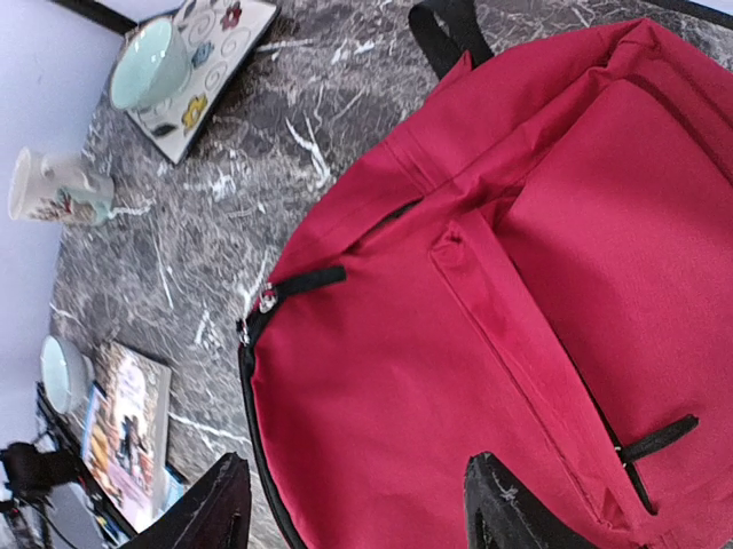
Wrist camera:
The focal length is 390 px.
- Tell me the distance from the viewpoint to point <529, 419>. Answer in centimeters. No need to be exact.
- 22cm
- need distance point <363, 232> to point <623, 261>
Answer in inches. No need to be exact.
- 6in
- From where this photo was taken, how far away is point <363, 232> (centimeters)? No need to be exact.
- 25cm
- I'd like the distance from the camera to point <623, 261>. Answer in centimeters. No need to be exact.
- 18cm
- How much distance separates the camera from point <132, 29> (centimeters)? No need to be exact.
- 56cm
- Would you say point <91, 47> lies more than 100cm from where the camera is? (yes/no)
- No
